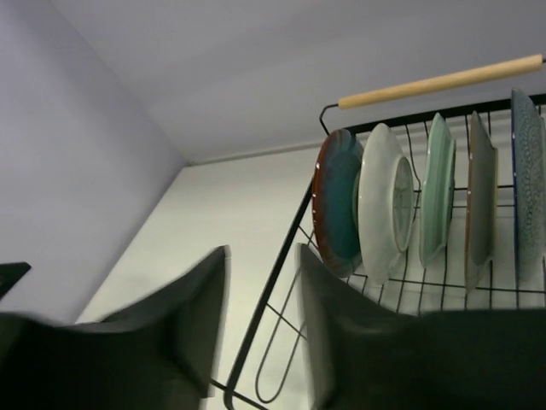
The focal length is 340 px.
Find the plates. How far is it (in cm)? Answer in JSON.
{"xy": [384, 205], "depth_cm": 36.7}
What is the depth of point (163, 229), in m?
0.868
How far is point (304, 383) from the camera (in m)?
0.442
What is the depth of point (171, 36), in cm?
76.4
